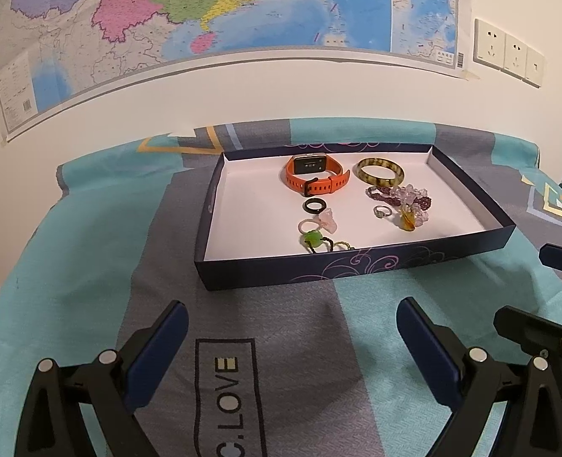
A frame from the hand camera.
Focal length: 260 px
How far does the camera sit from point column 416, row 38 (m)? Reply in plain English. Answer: The depth is 0.284 metres.
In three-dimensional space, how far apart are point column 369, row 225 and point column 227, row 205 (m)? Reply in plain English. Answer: approx 0.145 metres
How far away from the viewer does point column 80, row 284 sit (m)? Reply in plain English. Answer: Roughly 0.189 metres.
